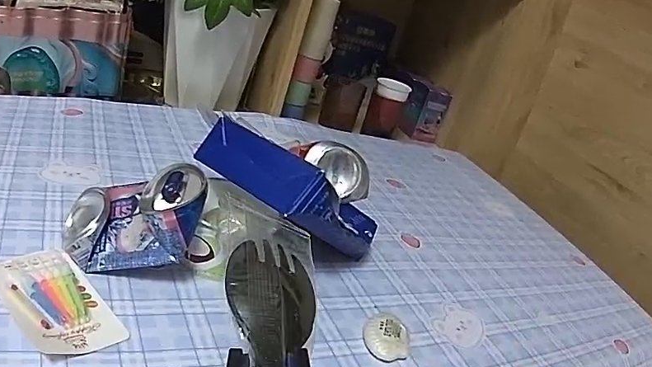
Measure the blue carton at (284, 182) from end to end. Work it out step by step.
Real span ≈ 17.4 cm
Edges: (209, 133), (372, 239)
Span in the image = √((372 - 209)² + (239 - 133)²) = 194 px
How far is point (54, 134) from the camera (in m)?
0.552
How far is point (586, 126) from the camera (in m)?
0.790
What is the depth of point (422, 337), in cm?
40.8
